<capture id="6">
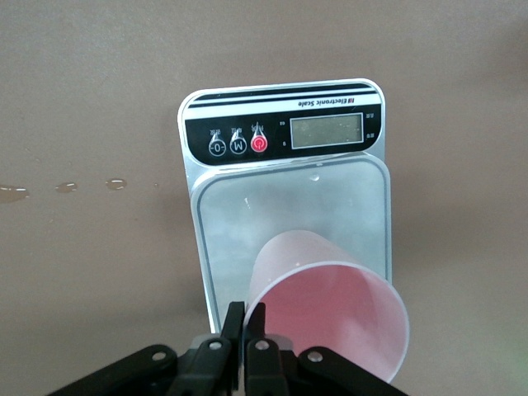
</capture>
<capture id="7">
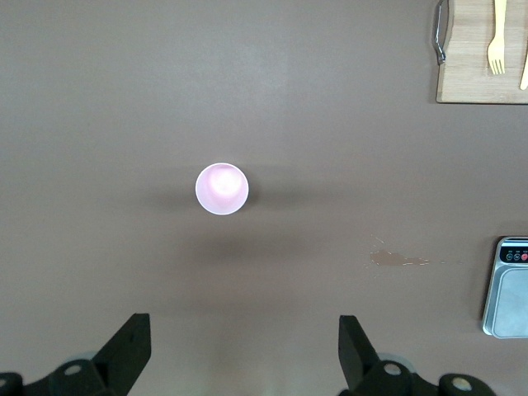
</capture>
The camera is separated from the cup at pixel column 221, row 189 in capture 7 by 53.7 centimeters.
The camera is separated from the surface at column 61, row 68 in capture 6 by 21.2 centimeters.
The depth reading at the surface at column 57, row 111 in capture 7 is 50.1 centimeters.
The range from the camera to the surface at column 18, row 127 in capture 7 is 50.2 centimeters.
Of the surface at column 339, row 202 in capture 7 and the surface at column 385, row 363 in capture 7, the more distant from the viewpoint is the surface at column 339, row 202 in capture 7.
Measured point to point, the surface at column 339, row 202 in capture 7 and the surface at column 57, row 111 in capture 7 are 48.5 centimeters apart.
